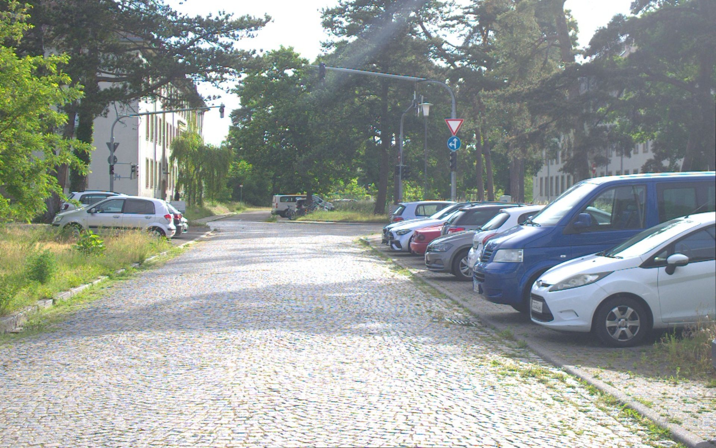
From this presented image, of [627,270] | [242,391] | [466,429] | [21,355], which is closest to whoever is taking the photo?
[466,429]

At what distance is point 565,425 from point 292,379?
2.61 meters

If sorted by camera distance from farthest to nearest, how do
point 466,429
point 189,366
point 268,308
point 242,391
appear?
1. point 268,308
2. point 189,366
3. point 242,391
4. point 466,429

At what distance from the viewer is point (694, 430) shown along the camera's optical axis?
30.0 feet

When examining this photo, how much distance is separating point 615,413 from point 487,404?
0.99 metres

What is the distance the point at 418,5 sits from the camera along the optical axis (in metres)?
78.5

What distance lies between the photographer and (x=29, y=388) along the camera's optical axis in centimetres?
1038

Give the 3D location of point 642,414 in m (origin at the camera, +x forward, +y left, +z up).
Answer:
(9.81, -2.20, -1.49)

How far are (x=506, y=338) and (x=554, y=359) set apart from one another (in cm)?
220

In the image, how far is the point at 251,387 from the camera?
10.3m

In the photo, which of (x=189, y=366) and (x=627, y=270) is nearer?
(x=189, y=366)

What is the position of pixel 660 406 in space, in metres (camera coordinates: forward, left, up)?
(10.06, -2.40, -1.46)

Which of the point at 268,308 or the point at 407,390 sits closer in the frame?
the point at 407,390

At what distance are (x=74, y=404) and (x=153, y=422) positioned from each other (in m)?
1.09

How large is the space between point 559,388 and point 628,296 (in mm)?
3255

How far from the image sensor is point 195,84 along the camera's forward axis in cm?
6295

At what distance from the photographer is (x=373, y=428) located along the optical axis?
27.6 ft

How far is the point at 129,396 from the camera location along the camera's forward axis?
985cm

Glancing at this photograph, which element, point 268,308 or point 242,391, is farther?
point 268,308

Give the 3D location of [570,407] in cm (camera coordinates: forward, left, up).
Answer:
(1016, -171, -148)

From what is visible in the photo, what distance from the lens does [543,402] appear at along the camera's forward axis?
33.9 feet

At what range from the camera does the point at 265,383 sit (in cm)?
1047

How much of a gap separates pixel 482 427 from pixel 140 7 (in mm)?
51864
